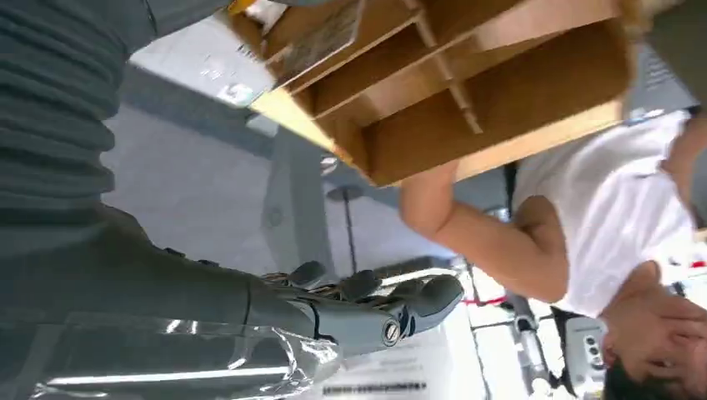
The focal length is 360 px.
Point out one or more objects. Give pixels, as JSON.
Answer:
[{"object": "box", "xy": [467, 92]}]

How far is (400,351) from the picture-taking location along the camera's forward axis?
605.9cm

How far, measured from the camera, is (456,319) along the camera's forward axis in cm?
591.5
